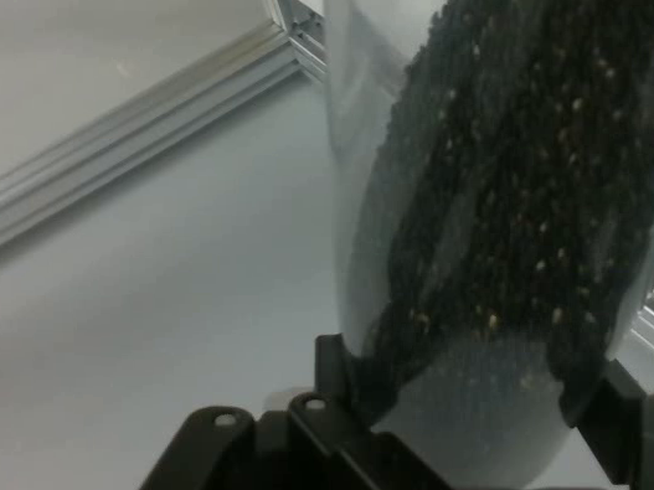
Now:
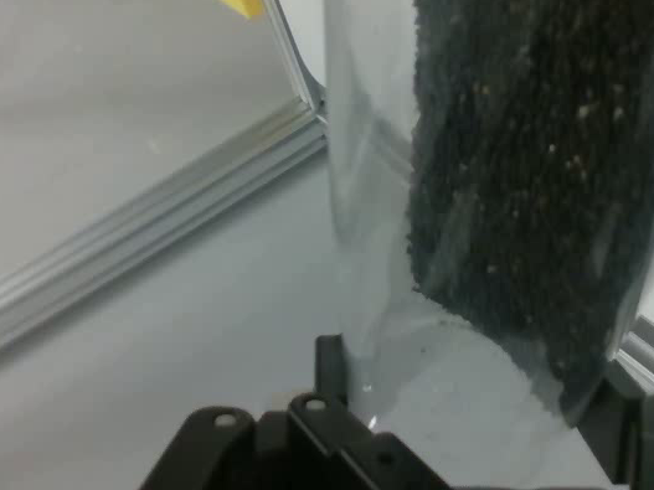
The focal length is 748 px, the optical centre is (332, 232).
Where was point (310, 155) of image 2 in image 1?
[282, 79]
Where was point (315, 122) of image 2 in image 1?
[288, 44]
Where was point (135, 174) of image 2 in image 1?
[103, 96]
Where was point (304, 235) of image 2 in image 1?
[275, 156]
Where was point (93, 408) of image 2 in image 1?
[61, 321]
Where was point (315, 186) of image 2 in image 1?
[287, 109]
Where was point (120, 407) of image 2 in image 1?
[89, 319]
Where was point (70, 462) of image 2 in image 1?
[38, 371]
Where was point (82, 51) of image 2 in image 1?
out of view
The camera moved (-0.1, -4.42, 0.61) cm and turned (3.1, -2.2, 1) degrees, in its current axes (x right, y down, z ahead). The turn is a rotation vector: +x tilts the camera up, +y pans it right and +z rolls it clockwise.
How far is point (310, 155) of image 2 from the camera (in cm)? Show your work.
Same point in image 1: (282, 79)
Lens distortion: small
Corrected for the turn = (282, 79) rotated by (-3.1, 2.2, -1) degrees = (309, 122)
Parallax in y = 122 − 155 = -33 px
Pixels from centre = 122 − 232 = -110 px
Depth = (focal length × move down − pixels from centre × move ahead) / parallax = (748 × (-4.42) − (-110) × 0.61) / (-33) = (-3306.16 − (-67.1)) / (-33) = -3239.06 / (-33) = 98.2 cm
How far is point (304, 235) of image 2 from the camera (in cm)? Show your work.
Same point in image 1: (275, 156)
Lens distortion: small
Corrected for the turn = (275, 156) rotated by (-3.1, 2.2, -1) degrees = (303, 198)
Parallax in y = 198 − 235 = -37 px
Pixels from centre = 198 − 232 = -34 px
Depth = (focal length × move down − pixels from centre × move ahead) / parallax = (748 × (-4.42) − (-34) × 0.61) / (-37) = (-3306.16 − (-20.74)) / (-37) = -3285.42 / (-37) = 88.8 cm
